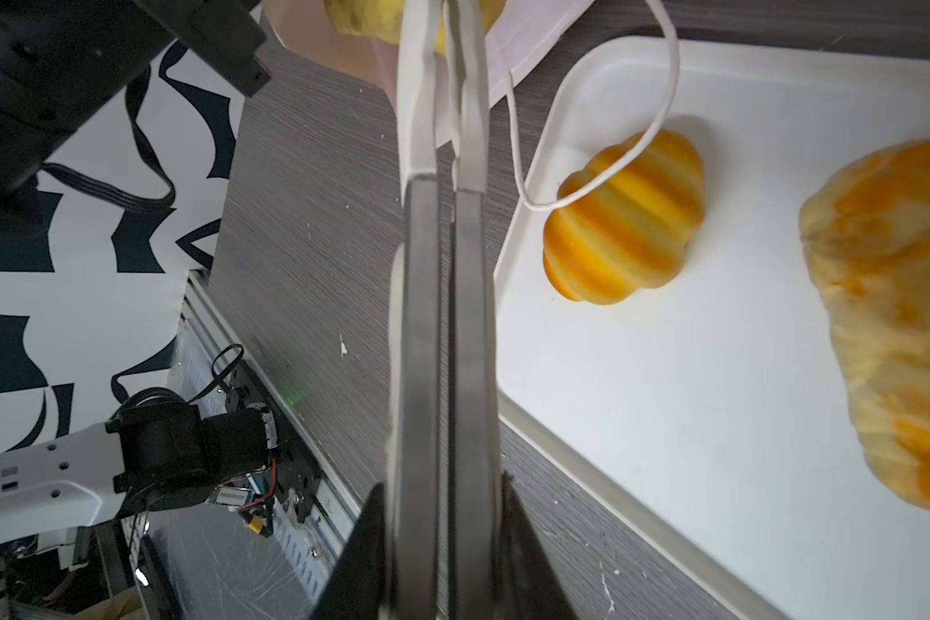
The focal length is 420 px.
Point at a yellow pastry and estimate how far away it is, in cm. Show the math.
Pixel: (616, 239)
Opposite edges: (600, 185), (670, 279)
Span in pixels = sqrt((670 - 600)^2 + (279 - 185)^2) = 117 px
Real span ≈ 5.3 cm
Depth = focal length * real span / span in pixels = 420 * 5.3 / 117 = 19.0 cm
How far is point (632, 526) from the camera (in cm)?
21.6
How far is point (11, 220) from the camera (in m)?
0.164
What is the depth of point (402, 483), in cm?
7.4
